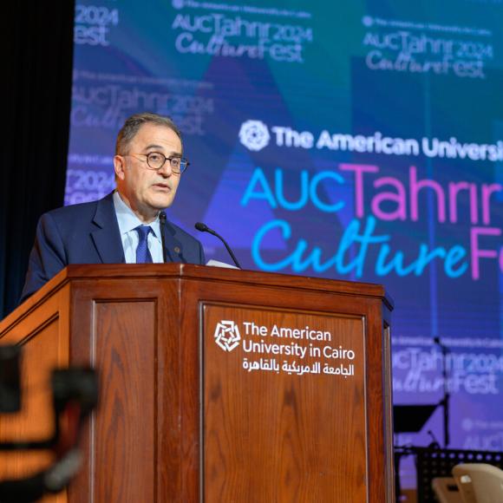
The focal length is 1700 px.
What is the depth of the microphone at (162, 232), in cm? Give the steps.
Edge pixels: (163, 211), (163, 262)
True size across the line of sight: about 14.2 cm
Size in the image = 262 - 211 = 51 px
Distance from the camera = focal length * true size / size in the image = 1700 * 14.2 / 51 = 473.3 cm
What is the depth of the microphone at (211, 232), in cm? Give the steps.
Edge pixels: (195, 223), (241, 266)
True size across the line of sight: about 17.9 cm
Size in the image = sqrt((241 - 195)^2 + (266 - 223)^2) = 63 px
Distance from the camera = focal length * true size / size in the image = 1700 * 17.9 / 63 = 483.0 cm
